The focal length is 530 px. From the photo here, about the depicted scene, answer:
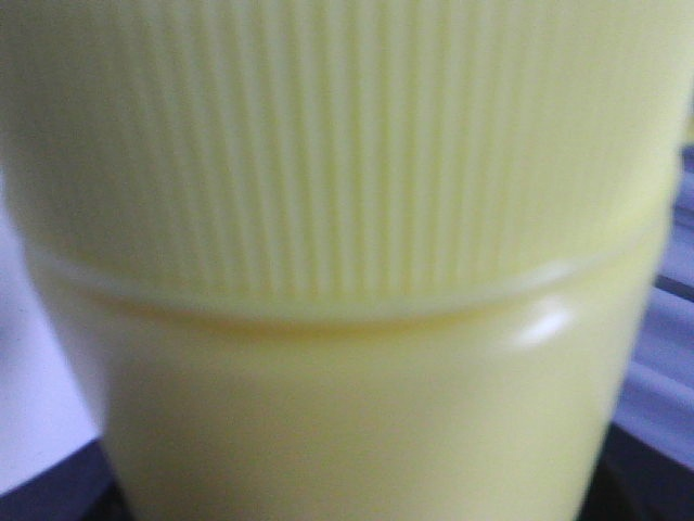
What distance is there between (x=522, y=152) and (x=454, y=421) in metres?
0.03

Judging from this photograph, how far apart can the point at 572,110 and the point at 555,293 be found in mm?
16

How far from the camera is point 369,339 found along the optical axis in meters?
0.04

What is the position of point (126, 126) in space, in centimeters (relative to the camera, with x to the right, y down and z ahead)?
(-1.7, -0.9, 4.1)

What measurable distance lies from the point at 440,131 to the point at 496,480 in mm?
42

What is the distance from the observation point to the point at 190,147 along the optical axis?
4.2 cm

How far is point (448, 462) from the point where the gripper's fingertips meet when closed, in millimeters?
57

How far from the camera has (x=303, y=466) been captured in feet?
0.14

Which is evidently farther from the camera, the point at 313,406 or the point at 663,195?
the point at 663,195

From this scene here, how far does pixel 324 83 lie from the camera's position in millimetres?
39

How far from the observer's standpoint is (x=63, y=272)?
4.9 cm

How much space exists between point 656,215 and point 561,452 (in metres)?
0.03

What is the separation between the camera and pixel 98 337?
0.156ft

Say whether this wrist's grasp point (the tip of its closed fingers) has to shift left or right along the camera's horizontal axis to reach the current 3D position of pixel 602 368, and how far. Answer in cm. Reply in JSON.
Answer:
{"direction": "right", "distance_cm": 2.3}

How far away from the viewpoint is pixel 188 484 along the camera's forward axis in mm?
47

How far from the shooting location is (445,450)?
60 mm

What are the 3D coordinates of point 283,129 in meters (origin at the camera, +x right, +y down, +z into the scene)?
(-0.005, -0.009, 0.040)

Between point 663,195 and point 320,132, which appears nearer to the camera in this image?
point 320,132

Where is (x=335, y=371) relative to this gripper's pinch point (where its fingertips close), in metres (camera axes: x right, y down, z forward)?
(-0.004, -0.022, -0.074)

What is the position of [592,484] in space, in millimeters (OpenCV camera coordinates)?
(30, 28, 65)

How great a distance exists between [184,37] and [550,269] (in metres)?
0.04

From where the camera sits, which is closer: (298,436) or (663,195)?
(298,436)

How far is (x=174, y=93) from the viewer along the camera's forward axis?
4.0 centimetres
